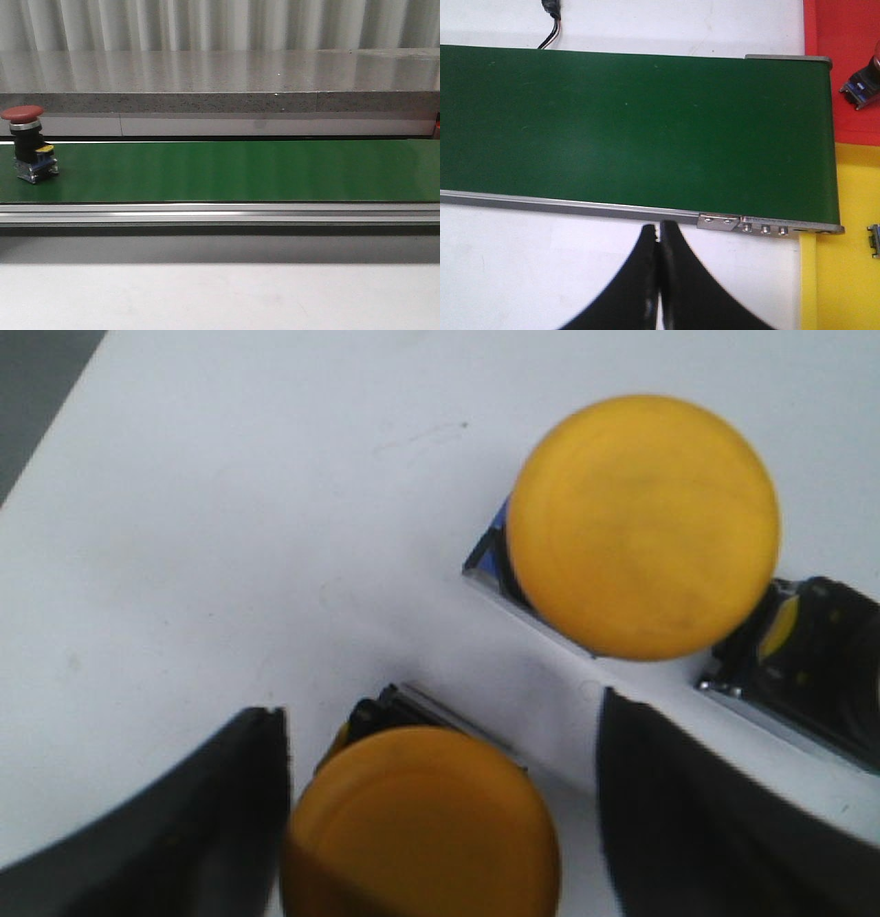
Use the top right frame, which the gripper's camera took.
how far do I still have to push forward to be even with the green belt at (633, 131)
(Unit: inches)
approx. 7.8 in
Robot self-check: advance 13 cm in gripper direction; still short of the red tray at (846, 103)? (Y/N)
Y
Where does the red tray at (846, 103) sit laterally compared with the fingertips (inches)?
7.9 in right
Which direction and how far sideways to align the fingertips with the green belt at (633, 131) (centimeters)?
2.7 cm left
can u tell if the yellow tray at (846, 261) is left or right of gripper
right
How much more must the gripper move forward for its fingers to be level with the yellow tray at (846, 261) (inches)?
approx. 6.6 in
